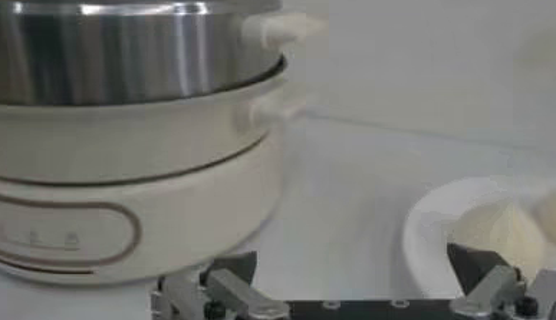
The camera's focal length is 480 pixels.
Question: camera to the spot at 94,314 distance pls
(Unit: millimetres)
Answer: 363 millimeters

Question: camera to the spot at 473,81 distance pls
(Unit: millimetres)
Answer: 634 millimeters

Question: camera to the spot at 204,92 distance pls
(Unit: millimetres)
Answer: 338 millimeters

Question: camera to the spot at 397,145 distance pls
(Unit: millimetres)
Answer: 647 millimeters

Question: camera to the spot at 450,49 distance pls
(Unit: millimetres)
Answer: 632 millimeters

Question: camera to the spot at 42,294 distance pls
(Unit: millimetres)
Answer: 384 millimeters

